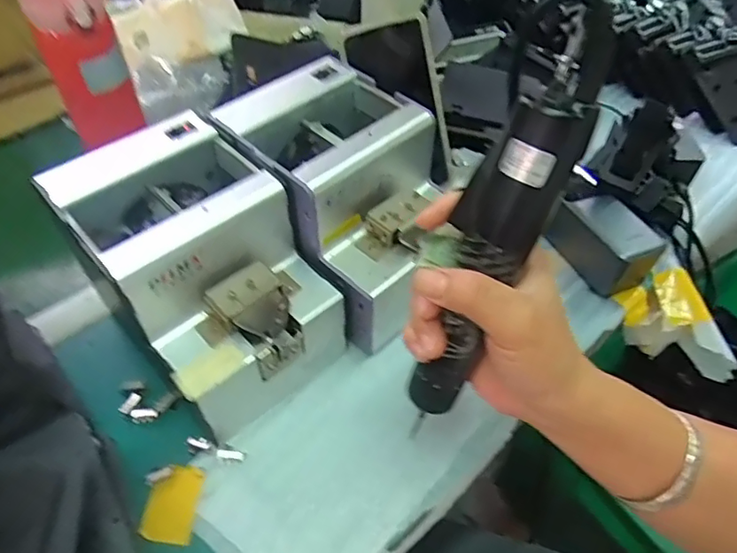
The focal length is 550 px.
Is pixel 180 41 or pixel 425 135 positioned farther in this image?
pixel 180 41

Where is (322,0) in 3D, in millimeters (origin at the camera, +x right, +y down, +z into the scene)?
(-63, -380, 752)

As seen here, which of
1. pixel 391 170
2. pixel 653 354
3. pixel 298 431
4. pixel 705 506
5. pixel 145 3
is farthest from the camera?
pixel 145 3

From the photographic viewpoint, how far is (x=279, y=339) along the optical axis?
0.376 m

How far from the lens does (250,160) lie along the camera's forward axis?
0.387 metres

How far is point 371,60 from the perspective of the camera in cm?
52.1

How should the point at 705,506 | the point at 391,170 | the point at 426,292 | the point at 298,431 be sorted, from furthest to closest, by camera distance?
the point at 391,170
the point at 298,431
the point at 705,506
the point at 426,292

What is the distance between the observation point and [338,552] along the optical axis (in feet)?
1.160

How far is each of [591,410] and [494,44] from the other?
56.4 centimetres

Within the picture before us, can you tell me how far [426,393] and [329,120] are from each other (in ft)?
0.811

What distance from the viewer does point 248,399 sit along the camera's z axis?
0.394 m

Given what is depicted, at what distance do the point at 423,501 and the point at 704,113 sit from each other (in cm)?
55.9

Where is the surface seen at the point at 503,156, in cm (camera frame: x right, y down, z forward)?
(6.2, -5.5, 25.0)

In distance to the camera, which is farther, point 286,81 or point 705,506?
point 286,81

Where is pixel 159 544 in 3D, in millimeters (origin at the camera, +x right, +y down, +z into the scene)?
(-137, 175, 356)

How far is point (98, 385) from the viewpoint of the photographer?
1.397 ft

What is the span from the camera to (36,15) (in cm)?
43.6

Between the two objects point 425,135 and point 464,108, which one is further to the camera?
point 464,108

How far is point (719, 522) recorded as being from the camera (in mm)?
320

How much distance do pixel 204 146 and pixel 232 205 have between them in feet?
0.256

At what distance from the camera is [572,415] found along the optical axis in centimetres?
30.0

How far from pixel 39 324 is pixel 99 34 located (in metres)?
0.250

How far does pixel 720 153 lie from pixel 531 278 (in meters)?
0.433
